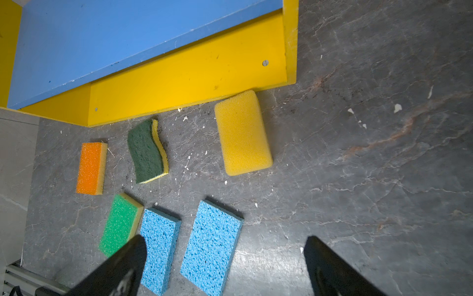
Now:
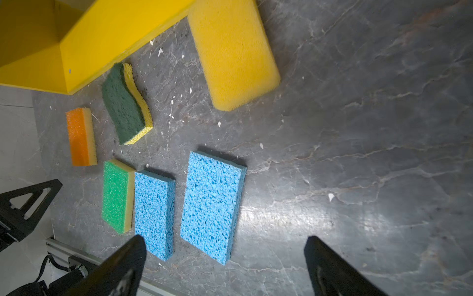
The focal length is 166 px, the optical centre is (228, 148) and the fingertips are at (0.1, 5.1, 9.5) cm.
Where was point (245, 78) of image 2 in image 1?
[250, 159]
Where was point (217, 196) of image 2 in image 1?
[218, 240]
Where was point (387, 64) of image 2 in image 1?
[335, 169]
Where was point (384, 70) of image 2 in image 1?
[333, 173]
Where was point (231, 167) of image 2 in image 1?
[232, 218]
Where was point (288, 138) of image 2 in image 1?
[275, 203]
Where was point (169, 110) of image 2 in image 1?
[185, 163]
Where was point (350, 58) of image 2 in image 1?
[315, 160]
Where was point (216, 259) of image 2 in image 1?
out of view
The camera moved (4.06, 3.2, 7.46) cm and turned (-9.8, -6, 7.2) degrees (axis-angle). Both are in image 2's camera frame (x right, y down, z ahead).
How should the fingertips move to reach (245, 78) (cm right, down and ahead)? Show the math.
In image 1: (250, 159)
Lens distortion: small, but non-square pixels can throw off triangulation
Depth ≈ 15.9 cm
Right of the camera ≈ 1.7 cm
Down from the camera ≈ -6.3 cm
From the fingertips = (right, down, depth) - fingertips = (1.7, -6.3, 15.9) - (0.1, 5.1, 9.5) = (1.6, -11.4, 6.4) cm
Would closing now pinch that exact spot? no
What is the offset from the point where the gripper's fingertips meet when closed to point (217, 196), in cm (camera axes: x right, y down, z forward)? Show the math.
In image 1: (218, 240)
Lens distortion: small
With the camera's turn undone = (218, 240) rotated by (9.8, 6, -7.2) degrees = (245, 205)
Disparity in x = 245 - 217 = 28 px
Pixels from centre = 245 - 228 = 17 px
Depth = (focal length · move right - pixels from centre · move ahead) / disparity = (166 · 4.06 - 17 · 7.46) / 28 = (673.96 - 126.82) / 28 = 547.14 / 28 = 19.5 cm
Right of the camera ≈ -1.2 cm
Down from the camera ≈ 5.3 cm
From the fingertips = (right, down, depth) - fingertips = (-1.2, 5.3, 19.5) - (0.1, 5.1, 9.5) = (-1.3, 0.2, 10.0) cm
Would closing now pinch that exact spot? no
